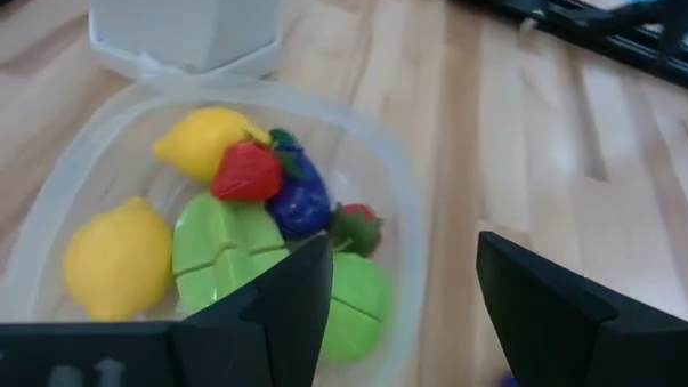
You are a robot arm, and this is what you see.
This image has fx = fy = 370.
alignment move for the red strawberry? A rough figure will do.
7 centimeters left and 0 centimeters up
